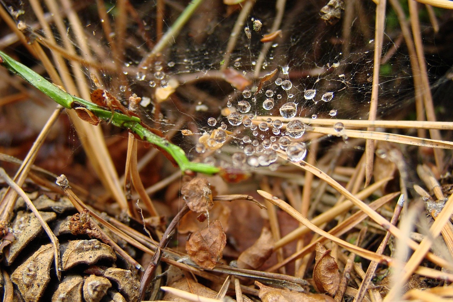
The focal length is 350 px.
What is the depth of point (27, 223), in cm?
6.9
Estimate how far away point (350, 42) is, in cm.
9.2
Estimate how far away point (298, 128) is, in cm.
7.7
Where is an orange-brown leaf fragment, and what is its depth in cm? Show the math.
Pixel: (325, 271)
Endpoints: (320, 244), (331, 295)
Apparent size = sqrt((331 - 320)^2 + (295 - 244)^2) = 52 px
Actual size ≈ 1.0 cm
Depth = focal length * actual size / apparent size = 350 * 1.0 / 52 = 6.7 cm
